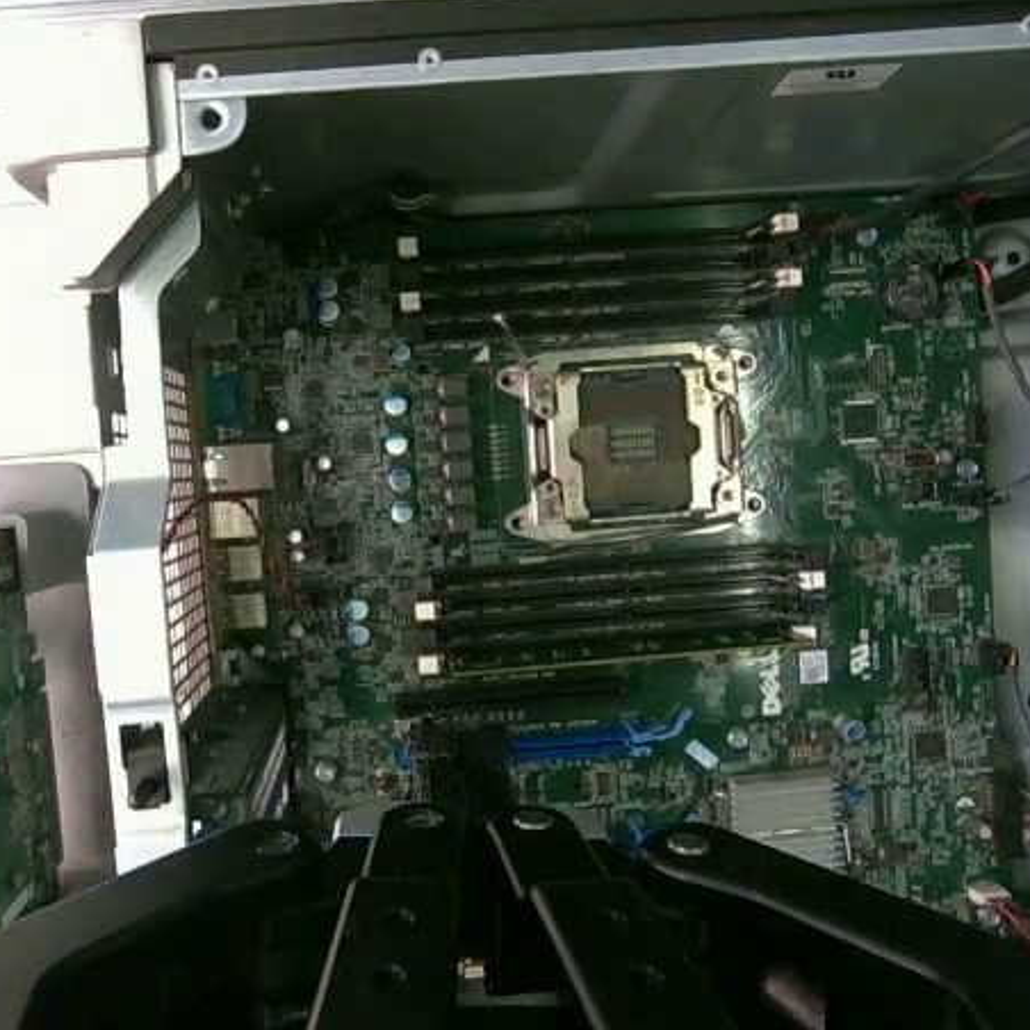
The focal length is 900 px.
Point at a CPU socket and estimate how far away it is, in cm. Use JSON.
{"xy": [630, 424], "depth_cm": 34.9}
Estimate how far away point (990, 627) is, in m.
0.36
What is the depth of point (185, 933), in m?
0.09
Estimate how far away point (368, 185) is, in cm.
29.9
